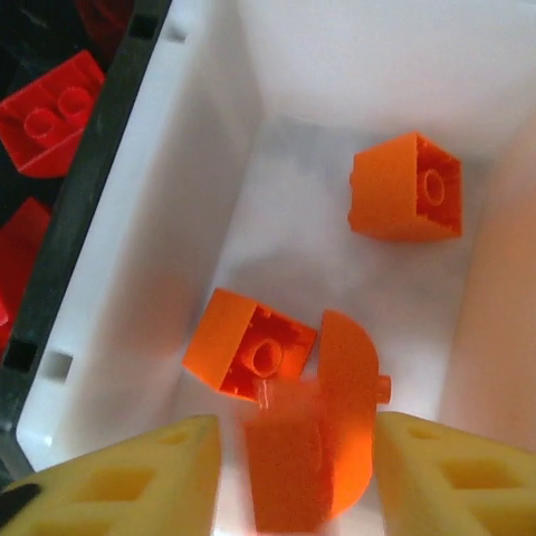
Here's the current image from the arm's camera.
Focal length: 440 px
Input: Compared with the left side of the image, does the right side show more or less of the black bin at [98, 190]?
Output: less
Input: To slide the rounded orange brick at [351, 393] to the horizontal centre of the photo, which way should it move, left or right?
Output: left
